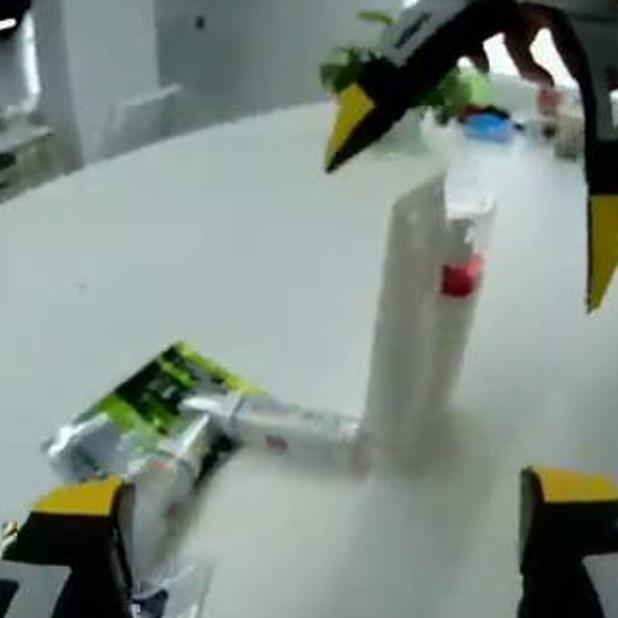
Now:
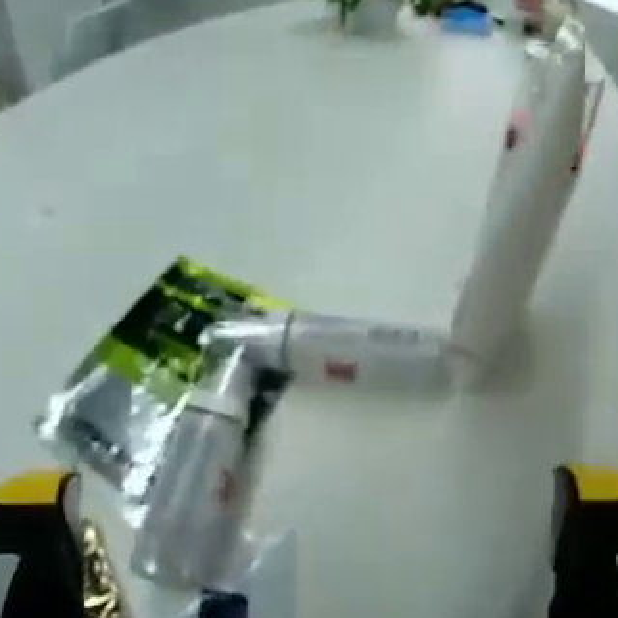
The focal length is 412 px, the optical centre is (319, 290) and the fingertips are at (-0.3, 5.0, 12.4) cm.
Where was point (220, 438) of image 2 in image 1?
[177, 477]
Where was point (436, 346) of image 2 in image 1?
[354, 433]
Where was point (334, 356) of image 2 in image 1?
[271, 431]
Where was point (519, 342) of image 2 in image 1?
[441, 437]
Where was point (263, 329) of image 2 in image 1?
[222, 403]
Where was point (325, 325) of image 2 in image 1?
[270, 407]
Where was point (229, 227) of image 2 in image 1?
[223, 322]
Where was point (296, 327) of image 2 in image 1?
[246, 405]
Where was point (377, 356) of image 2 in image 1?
[303, 435]
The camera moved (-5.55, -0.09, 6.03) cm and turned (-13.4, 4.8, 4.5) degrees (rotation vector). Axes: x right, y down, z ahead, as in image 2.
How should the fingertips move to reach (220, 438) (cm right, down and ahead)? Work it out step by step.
In image 1: (177, 477)
Lens distortion: too large to triangulate
Depth: about 17.0 cm
Right of the camera: about -4.4 cm
Down from the camera: about 6.6 cm
From the fingertips = (right, down, depth) - fingertips = (-4.4, 6.6, 17.0) - (-0.3, 5.0, 12.4) = (-4.1, 1.6, 4.6) cm
Between the fingers? no
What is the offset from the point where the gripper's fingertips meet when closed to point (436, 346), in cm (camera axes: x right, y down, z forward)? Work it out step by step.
In image 1: (354, 433)
Lens distortion: small
Without the rotation = (354, 433) rotated by (13.4, -4.8, -4.5) degrees = (325, 329)
Disparity in x = 325 - 436 = -111 px
Pixels from centre = 325 - 319 = 6 px
Depth = (focal length * move right - pixels from centre * move ahead) / disparity = (412 * (-5.55) - 6 * 6.03) / (-111) = (-2286.6 - 36.18) / (-111) = -2322.78 / (-111) = 20.9 cm
Right of the camera: about 6.2 cm
Down from the camera: about 3.0 cm
From the fingertips = (right, down, depth) - fingertips = (6.2, 3.0, 20.9) - (-0.3, 5.0, 12.4) = (6.5, -2.0, 8.5) cm
Between the fingers? no
